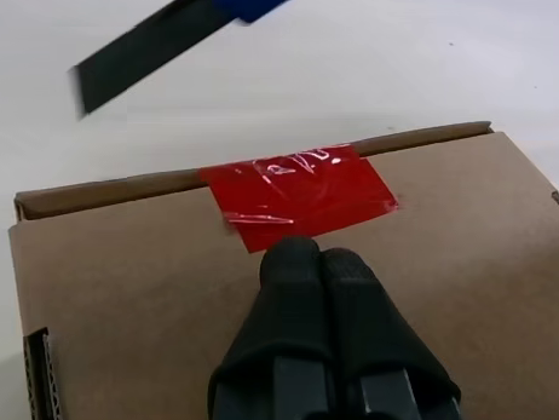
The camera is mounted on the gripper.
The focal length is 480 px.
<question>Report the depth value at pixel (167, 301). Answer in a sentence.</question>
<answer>Relative to the camera, pixel (167, 301) sits at a depth of 3.9 in.</answer>
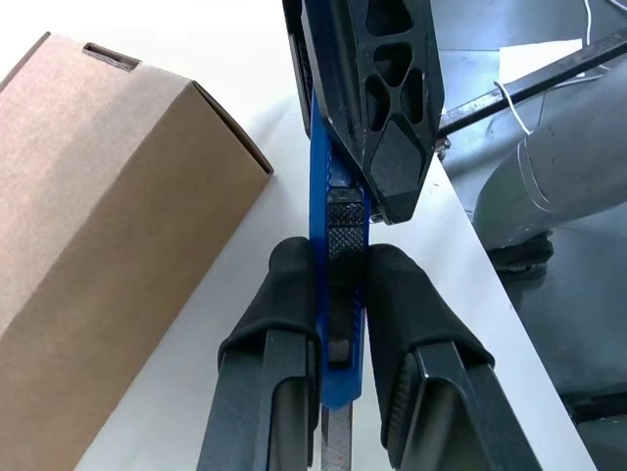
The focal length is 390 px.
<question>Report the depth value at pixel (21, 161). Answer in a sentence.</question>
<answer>Relative to the camera, pixel (21, 161) sits at a depth of 5.5 in.</answer>
